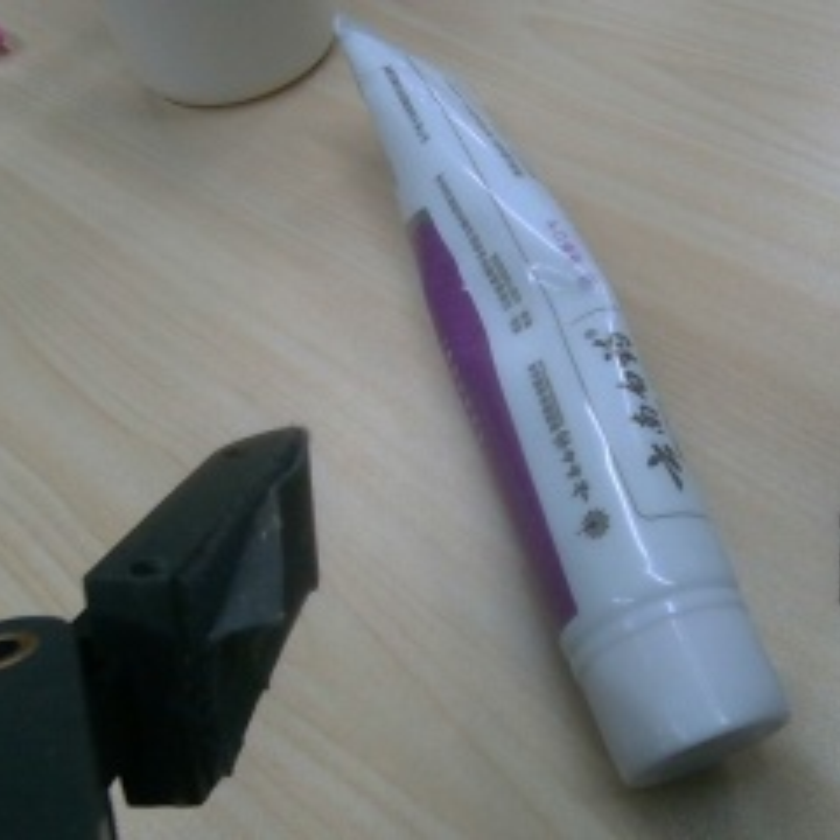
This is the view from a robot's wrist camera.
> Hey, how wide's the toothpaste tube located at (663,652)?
about 3.4cm
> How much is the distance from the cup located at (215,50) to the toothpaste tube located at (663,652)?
about 21.3cm
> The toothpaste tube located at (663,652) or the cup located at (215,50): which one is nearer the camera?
the toothpaste tube
